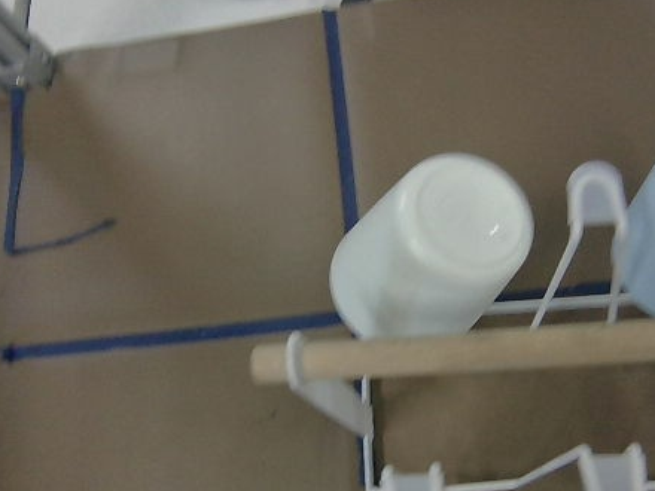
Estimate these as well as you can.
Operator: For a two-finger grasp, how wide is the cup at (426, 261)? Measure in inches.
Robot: around 2.4 inches
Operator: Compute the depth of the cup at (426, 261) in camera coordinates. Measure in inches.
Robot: around 10.3 inches
